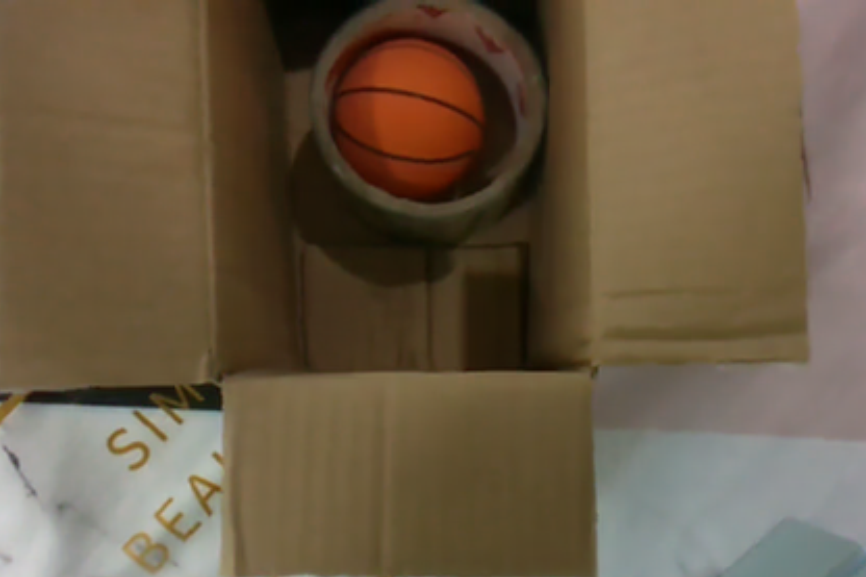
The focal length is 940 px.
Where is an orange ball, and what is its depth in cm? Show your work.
Pixel: (409, 107)
Endpoints: (355, 63), (465, 173)
Apparent size = sqrt((465 - 355)^2 + (173 - 63)^2) = 156 px
True size: about 5.8 cm
Depth = focal length * true size / apparent size = 940 * 5.8 / 156 = 34.9 cm
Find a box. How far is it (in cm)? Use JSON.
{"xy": [404, 357], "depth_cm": 39.7}
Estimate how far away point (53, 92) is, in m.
0.246
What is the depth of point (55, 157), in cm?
24.7
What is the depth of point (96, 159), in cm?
25.1
